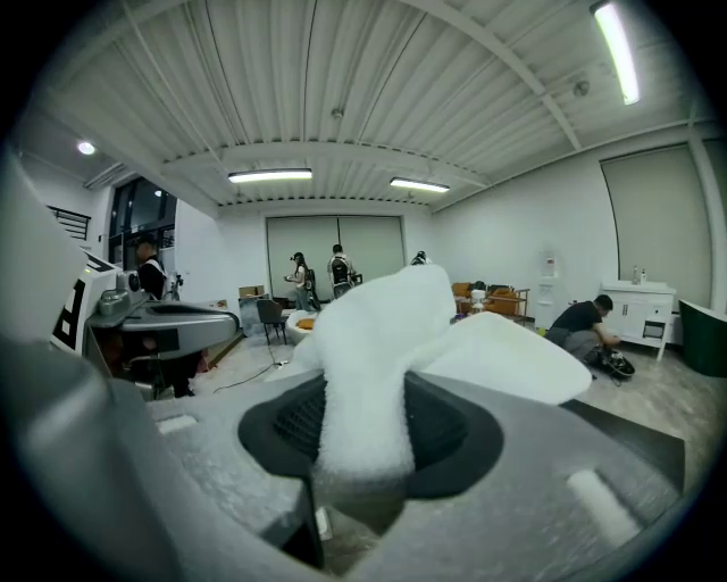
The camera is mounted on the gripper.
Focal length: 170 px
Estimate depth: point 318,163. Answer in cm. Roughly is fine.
239 cm

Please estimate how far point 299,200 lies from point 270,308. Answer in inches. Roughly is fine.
105 in

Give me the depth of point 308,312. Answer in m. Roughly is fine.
3.31 m

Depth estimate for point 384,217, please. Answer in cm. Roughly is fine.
457 cm

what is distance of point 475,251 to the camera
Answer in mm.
3593 mm

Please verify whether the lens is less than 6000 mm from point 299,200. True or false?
True

